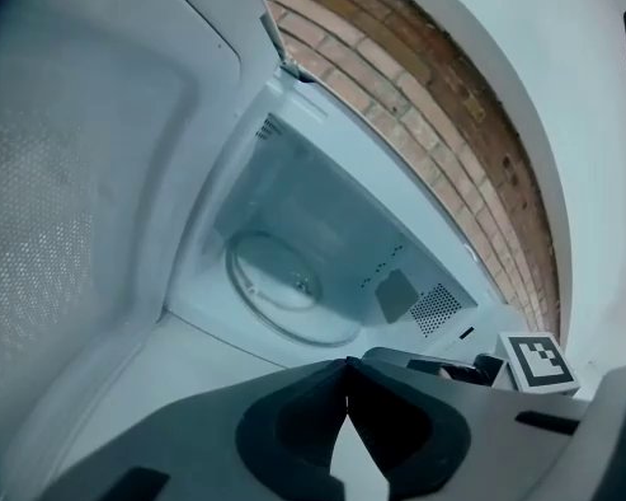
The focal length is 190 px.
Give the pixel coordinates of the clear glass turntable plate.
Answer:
(278, 284)

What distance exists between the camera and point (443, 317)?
0.713 ft

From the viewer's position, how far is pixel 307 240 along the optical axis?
0.41 meters

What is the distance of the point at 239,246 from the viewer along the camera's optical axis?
1.007ft

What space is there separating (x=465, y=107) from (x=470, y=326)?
53.3cm

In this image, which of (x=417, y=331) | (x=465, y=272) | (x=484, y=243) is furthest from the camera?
(x=484, y=243)

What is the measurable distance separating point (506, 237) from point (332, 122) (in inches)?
29.95

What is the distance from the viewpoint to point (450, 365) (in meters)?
0.12

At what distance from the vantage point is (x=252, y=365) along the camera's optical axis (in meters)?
0.22

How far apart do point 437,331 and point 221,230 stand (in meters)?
0.35

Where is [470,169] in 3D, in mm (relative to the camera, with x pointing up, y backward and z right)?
(232, -405, 424)

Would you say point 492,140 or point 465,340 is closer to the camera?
point 465,340

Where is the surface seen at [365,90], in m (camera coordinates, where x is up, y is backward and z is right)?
(0.360, -0.352, 0.105)

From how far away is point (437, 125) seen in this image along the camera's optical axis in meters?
0.37

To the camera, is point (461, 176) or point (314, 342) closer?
point (314, 342)

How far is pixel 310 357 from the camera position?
0.25 metres

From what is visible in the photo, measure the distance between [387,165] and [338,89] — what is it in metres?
0.39

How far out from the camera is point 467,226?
471 millimetres
